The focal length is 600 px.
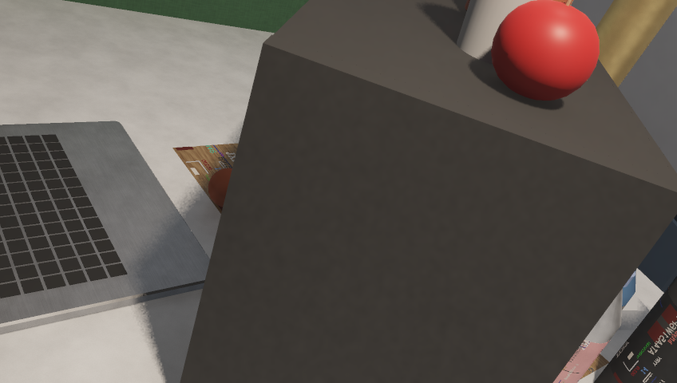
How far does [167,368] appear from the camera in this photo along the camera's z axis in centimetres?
53.1

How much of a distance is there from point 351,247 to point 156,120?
57.5cm

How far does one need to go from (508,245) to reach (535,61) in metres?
0.112

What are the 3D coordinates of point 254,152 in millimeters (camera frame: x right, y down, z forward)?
(-52, -24, 369)

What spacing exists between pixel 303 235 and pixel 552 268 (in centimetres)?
15.7

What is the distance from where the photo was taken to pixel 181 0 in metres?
1.224

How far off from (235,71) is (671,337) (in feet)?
2.681

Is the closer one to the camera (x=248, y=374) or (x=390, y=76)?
(x=390, y=76)

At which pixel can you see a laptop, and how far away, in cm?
(85, 226), 63.2 cm

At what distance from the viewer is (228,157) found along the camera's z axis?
0.852 metres

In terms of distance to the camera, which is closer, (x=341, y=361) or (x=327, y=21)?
(x=327, y=21)

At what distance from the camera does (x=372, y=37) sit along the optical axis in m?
0.407

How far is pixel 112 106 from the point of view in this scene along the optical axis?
0.872m

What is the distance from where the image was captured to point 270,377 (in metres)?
0.462

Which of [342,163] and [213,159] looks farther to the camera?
[213,159]

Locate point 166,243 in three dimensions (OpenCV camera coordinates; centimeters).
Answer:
(-18.5, 5.6, 64.7)

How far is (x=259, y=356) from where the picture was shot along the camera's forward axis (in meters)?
0.453

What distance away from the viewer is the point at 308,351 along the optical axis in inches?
17.40
